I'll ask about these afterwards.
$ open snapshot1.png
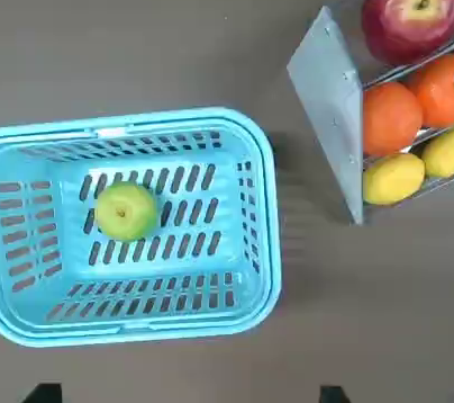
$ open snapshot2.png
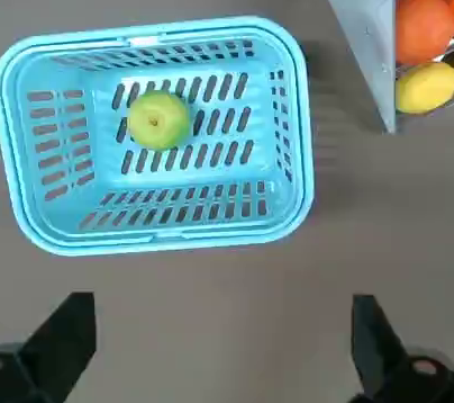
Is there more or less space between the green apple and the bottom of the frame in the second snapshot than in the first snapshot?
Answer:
more
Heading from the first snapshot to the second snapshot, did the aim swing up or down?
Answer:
down
